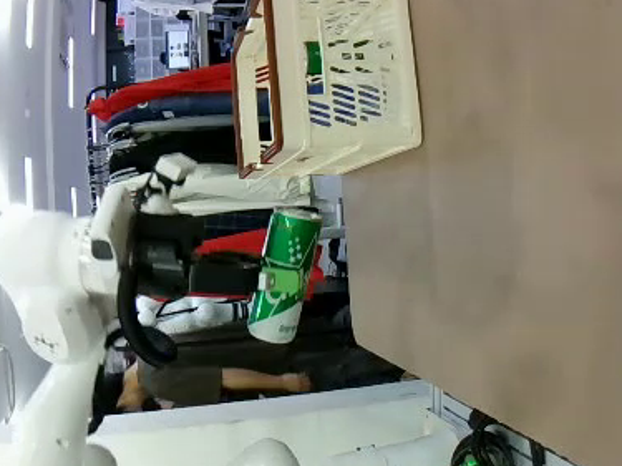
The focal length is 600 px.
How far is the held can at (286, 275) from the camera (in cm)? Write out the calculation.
Actual size: about 5.1 cm
Edges: (261, 270), (309, 281)
Size in pixels = sqrt((309 - 261)^2 + (281 - 270)^2) = 49 px
Distance from the camera = focal length * actual size / size in pixels = 600 * 5.1 / 49 = 62.4 cm
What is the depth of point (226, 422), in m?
2.04
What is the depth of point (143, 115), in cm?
210.1
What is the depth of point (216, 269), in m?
0.57
